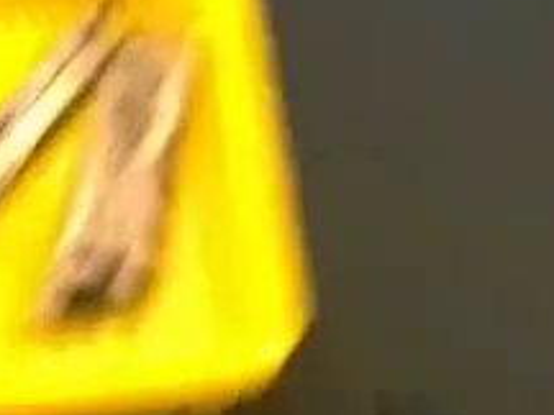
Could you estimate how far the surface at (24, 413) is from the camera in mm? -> 146 mm
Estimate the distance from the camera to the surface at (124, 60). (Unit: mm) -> 234 mm
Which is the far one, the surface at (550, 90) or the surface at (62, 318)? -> the surface at (550, 90)
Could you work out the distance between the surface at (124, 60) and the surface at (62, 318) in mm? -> 78 mm
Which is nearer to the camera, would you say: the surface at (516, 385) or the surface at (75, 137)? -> the surface at (516, 385)
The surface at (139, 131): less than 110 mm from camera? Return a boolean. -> false
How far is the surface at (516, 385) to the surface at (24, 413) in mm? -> 114 mm
